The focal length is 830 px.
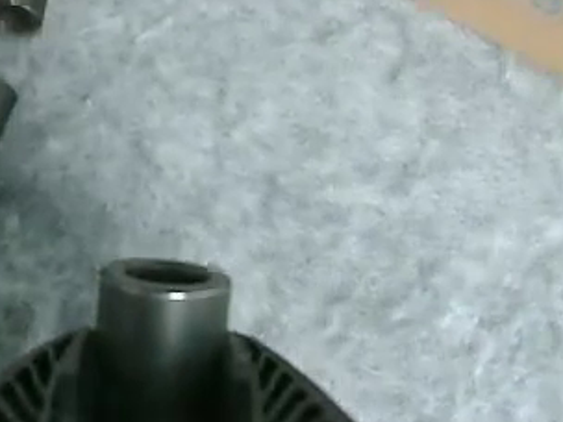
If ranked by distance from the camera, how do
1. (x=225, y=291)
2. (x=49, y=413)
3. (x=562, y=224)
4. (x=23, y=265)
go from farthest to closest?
(x=562, y=224) → (x=23, y=265) → (x=225, y=291) → (x=49, y=413)

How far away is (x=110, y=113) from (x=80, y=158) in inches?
0.54

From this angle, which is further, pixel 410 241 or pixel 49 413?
pixel 410 241

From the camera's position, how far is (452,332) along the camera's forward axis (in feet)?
0.634

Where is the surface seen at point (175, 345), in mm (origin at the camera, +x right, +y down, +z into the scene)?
(-15, 19, 117)

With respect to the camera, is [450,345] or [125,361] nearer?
[125,361]

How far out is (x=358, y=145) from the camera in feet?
0.678

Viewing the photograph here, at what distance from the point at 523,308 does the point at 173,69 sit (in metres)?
0.101

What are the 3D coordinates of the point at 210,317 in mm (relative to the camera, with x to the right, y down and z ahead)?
(-10, 15, 120)

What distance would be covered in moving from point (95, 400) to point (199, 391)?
1.5 centimetres

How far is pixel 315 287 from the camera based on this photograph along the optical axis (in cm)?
19.1

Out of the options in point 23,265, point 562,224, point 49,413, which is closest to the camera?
point 49,413

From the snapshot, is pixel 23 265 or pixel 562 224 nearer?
pixel 23 265

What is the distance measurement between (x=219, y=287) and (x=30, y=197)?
3.27 inches

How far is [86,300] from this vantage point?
182mm

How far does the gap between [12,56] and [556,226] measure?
13.9 cm

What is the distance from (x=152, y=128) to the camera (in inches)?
7.85

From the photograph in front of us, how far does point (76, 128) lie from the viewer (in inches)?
7.73

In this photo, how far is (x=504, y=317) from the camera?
0.645 ft

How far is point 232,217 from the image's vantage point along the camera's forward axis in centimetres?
19.4

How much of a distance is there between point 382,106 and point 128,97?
0.063 m

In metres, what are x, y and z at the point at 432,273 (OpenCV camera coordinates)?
(0.035, 0.014, 0.198)

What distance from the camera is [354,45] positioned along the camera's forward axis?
21.8cm
